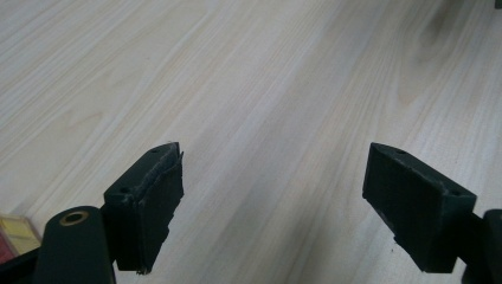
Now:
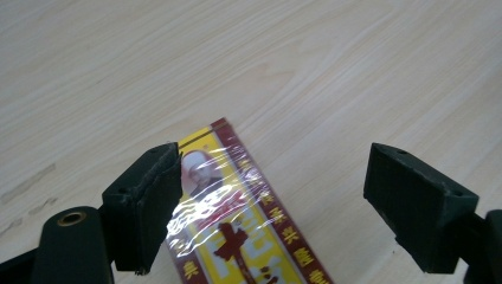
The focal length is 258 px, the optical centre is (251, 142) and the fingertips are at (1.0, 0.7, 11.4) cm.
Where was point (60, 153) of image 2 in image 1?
out of view
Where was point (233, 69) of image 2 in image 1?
[31, 127]
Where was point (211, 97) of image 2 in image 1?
[3, 173]
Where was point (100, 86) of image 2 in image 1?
out of view
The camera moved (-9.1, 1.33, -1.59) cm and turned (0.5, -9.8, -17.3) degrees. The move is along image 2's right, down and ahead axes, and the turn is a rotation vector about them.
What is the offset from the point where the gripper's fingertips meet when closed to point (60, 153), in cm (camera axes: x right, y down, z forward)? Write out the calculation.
In image 1: out of view, so can't triangulate
Estimated depth ≈ 19.2 cm
Right of the camera = (x − centre x) × depth / focal length = (60 − 251) × 19.2 / 258 = -14.2 cm
Down from the camera = (y − centre y) × depth / focal length = (153 − 142) × 19.2 / 258 = 0.8 cm
From the fingertips = (right, down, depth) − fingertips = (-14.2, 0.8, 19.2) − (1.0, 0.7, 11.4) = (-15.2, 0.1, 7.8) cm
Between the fingers? no
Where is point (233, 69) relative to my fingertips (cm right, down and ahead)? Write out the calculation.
In image 1: (31, 127)
Lens distortion: small
Without the rotation = (31, 127) rotated by (-0.5, 9.8, 17.3) degrees = (110, 80)
Disparity in x = 110 − 233 = -123 px
Pixels from centre = 110 − 251 = -141 px
Depth = (focal length × move right − pixels from centre × move ahead) / disparity = (258 × (-9.1) − (-141) × (-1.59)) / (-123) = (-2347.8 − 224.19) / (-123) = -2571.99 / (-123) = 20.9 cm
Right of the camera = (x − centre x) × depth / focal length = (233 − 251) × 20.9 / 258 = -1.5 cm
Down from the camera = (y − centre y) × depth / focal length = (69 − 142) × 20.9 / 258 = -5.9 cm
From the fingertips = (right, down, depth) − fingertips = (-1.5, -5.9, 20.9) − (1.0, 0.7, 11.4) = (-2.5, -6.6, 9.5) cm
Between the fingers? no
